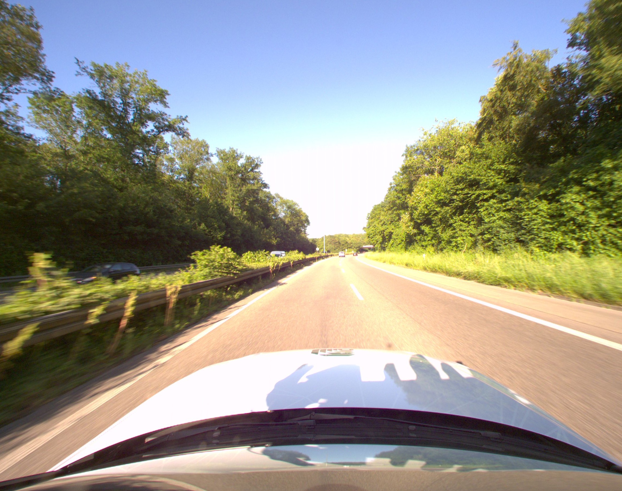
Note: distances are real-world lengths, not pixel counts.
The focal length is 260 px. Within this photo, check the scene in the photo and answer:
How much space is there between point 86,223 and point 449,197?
103 ft

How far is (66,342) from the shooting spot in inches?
157

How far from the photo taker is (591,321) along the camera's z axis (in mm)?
5226

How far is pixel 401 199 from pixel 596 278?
47211 millimetres

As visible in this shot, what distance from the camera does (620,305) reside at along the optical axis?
635 cm

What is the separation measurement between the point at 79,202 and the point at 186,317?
2332 cm

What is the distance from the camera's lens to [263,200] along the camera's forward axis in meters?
64.6

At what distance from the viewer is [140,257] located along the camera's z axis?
29.3m

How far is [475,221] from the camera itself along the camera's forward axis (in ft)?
67.6

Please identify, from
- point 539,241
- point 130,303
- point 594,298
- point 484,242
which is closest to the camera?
point 130,303

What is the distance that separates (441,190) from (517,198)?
10536 millimetres

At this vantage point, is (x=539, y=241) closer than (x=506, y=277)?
No

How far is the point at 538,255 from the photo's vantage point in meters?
12.9

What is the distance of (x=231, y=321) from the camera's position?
5.96 meters

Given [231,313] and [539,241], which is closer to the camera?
[231,313]

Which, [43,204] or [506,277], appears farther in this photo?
[43,204]

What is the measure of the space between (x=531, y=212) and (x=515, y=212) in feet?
7.20

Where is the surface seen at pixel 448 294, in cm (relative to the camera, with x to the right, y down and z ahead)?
(504, 177, 903)

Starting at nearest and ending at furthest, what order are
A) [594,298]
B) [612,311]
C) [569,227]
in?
[612,311] < [594,298] < [569,227]

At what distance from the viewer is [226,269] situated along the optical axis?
892 centimetres

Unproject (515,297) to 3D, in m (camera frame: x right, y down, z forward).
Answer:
(6.96, 1.74, 8.27)

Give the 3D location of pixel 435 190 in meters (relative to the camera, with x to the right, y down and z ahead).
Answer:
(12.14, -5.22, 24.24)

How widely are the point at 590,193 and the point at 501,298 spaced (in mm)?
7430
